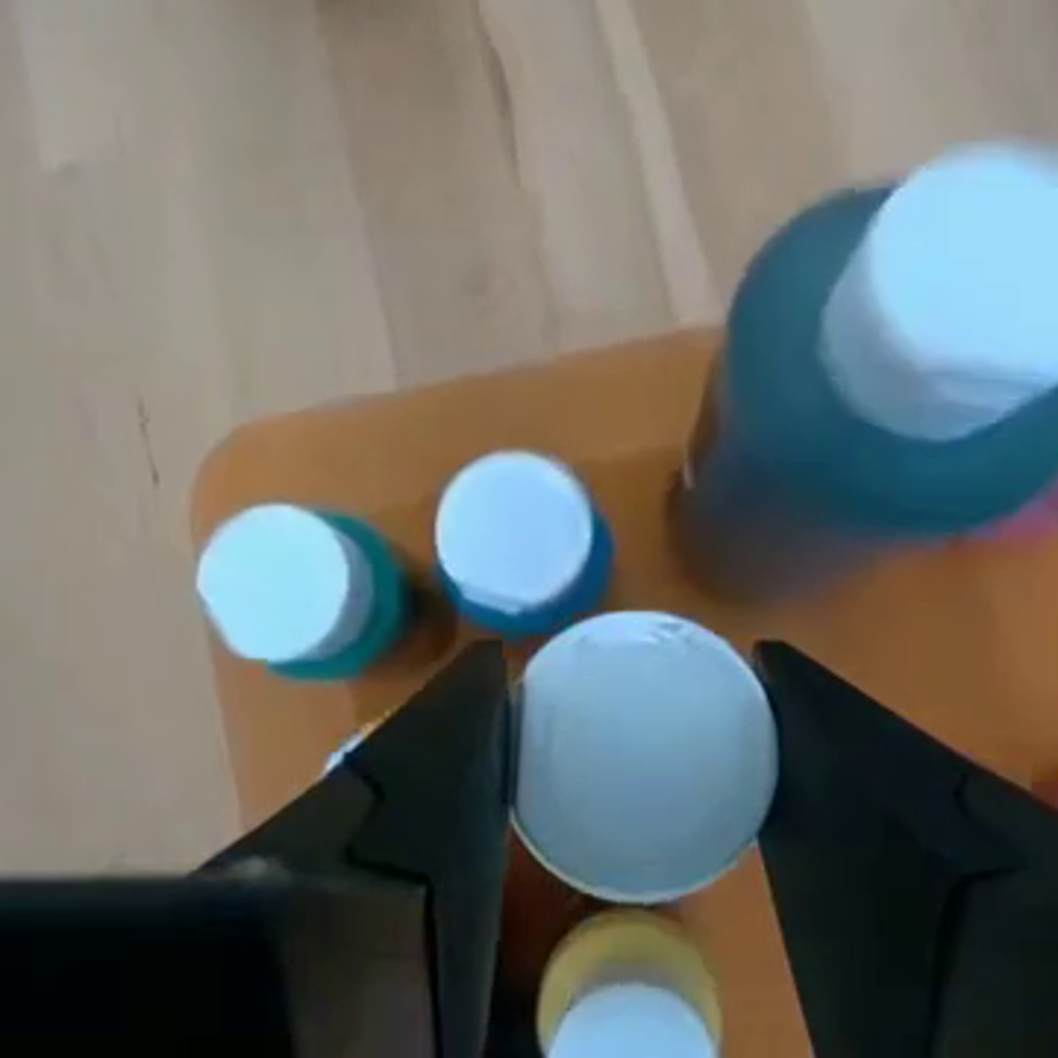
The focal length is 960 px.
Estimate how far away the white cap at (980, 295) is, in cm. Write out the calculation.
Physical size: about 2.7 cm
Edges: (911, 177), (1039, 395)
Size in pixels = sqrt((1039 - 911)^2 + (395 - 177)^2) = 253 px
Distance from the camera = focal length * physical size / size in pixels = 960 * 2.7 / 253 = 10.2 cm
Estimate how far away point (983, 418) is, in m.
0.111
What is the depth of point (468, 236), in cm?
28.1
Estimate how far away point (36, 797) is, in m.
0.262
